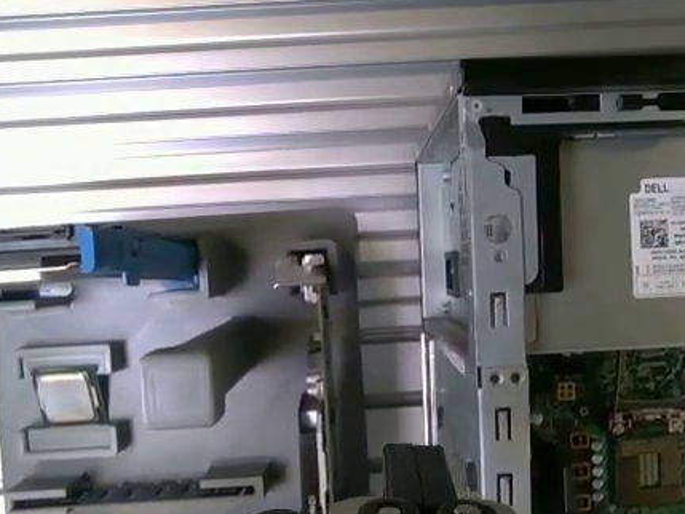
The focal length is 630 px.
* **the point at 243,382 z-depth:** 37 centimeters
* **the point at 80,411 z-depth:** 37 centimeters
* **the point at 665,90 z-depth:** 21 centimeters
* **the point at 562,315 z-depth:** 22 centimeters
* **the point at 657,284 z-depth:** 22 centimeters
* **the point at 446,126 z-depth:** 27 centimeters
* **the point at 431,216 z-depth:** 37 centimeters
